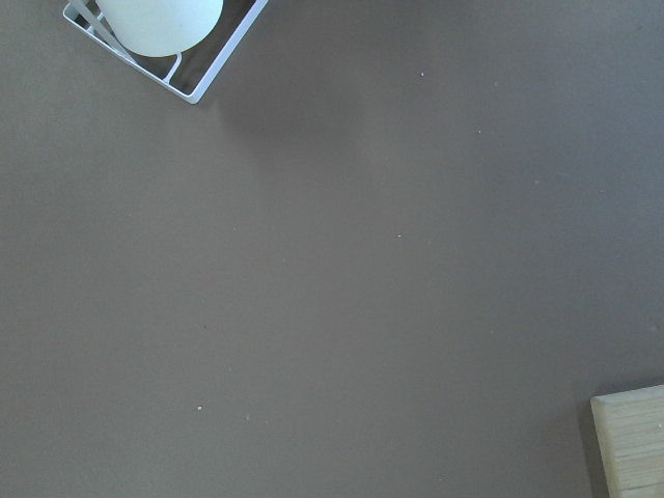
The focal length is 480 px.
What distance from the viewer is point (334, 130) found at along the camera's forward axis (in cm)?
39.3

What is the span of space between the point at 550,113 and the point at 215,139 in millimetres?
273

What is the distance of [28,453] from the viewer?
37.6 cm

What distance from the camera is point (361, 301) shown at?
38.0cm

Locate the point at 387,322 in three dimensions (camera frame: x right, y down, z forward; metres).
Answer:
(0.043, 0.055, 0.378)

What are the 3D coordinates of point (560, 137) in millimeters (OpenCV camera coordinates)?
(183, -92, 387)

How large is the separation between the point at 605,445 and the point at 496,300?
13.0 centimetres

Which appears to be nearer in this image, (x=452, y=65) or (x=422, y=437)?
(x=422, y=437)

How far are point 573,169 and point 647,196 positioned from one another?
0.062 metres

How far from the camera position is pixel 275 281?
1.257 ft

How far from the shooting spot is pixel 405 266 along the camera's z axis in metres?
0.381

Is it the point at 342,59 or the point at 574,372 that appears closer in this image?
the point at 574,372

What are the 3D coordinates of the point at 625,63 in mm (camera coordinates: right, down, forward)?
(238, -153, 391)

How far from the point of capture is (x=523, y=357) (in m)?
0.372

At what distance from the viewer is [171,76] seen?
394 millimetres

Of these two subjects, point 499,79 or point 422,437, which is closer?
point 422,437

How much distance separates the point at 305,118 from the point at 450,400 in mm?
251

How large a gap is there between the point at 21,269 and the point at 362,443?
306mm

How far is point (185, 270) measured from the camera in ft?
1.266

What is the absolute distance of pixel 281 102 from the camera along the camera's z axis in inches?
15.61

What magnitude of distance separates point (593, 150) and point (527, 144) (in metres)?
0.053
